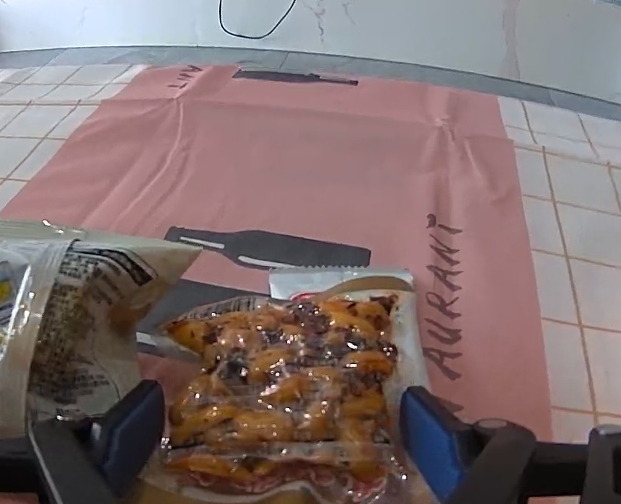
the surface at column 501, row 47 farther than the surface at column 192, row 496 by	1301 mm.
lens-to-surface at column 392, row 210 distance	270 mm.
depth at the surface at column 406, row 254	246 mm.
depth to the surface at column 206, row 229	255 mm.
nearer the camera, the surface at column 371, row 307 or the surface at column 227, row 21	The surface at column 371, row 307.
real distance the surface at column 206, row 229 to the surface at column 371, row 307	124 mm.
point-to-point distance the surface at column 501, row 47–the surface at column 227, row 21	808 mm.
